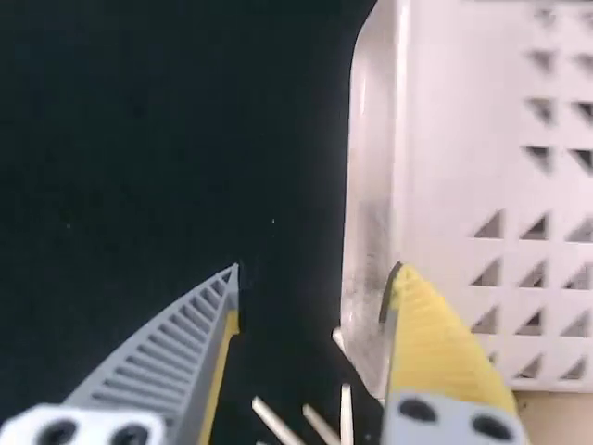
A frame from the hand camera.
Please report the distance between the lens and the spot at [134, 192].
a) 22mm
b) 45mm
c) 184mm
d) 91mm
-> c)
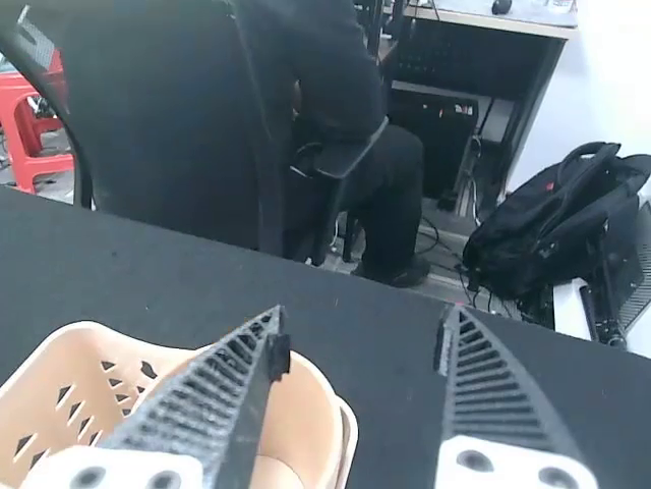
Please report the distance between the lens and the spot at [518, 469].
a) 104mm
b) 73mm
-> b)
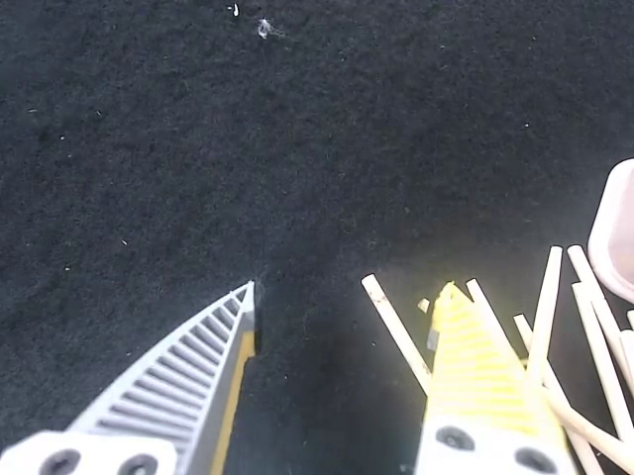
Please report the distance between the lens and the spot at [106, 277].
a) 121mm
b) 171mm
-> b)
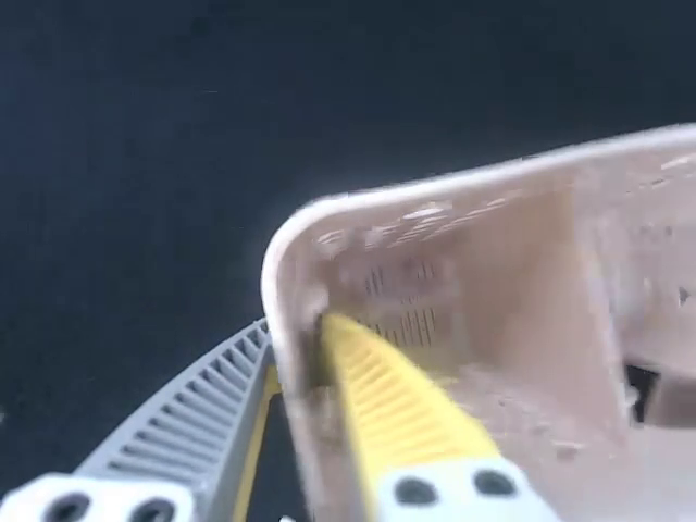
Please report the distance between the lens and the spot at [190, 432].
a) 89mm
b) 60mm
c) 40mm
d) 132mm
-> a)
